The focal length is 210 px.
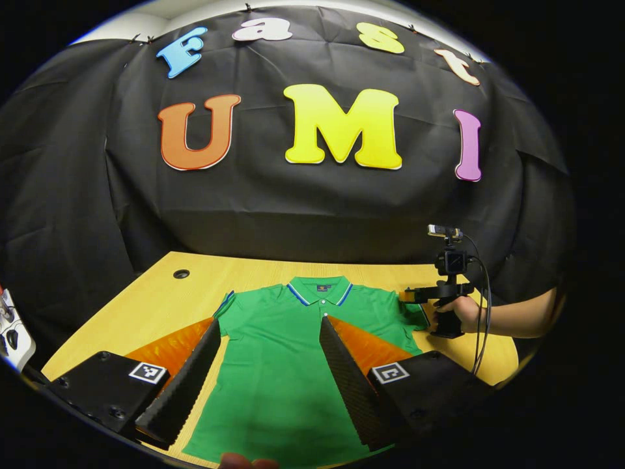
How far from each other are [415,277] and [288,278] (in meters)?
0.391

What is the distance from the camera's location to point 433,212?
0.598 metres

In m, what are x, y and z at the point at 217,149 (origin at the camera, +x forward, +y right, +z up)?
(0.517, -0.267, 0.288)

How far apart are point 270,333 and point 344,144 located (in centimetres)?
55.5

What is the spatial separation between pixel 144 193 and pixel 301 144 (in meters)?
0.549

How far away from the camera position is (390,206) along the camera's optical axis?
23.21 inches

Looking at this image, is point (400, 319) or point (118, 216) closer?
point (400, 319)

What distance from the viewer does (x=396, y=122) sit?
1.642ft

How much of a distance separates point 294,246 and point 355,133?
16.71 inches

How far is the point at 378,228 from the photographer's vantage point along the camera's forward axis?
619 mm

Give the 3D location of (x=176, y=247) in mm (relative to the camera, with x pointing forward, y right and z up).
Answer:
(633, -485, -51)

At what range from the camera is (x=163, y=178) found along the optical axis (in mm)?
529

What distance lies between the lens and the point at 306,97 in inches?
18.63

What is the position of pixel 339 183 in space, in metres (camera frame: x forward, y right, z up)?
(0.566, 0.079, 0.161)

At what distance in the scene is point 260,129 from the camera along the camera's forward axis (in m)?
0.507

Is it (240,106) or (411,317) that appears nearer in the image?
(411,317)

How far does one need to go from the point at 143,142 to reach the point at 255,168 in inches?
16.80

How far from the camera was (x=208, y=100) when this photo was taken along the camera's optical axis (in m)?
0.454

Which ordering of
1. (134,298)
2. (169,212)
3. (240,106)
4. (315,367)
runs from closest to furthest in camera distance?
(315,367) → (134,298) → (240,106) → (169,212)

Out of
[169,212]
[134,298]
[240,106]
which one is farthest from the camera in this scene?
[169,212]

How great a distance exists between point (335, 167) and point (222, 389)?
62.2 centimetres

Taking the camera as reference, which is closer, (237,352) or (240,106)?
(237,352)

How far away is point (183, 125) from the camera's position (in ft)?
1.558
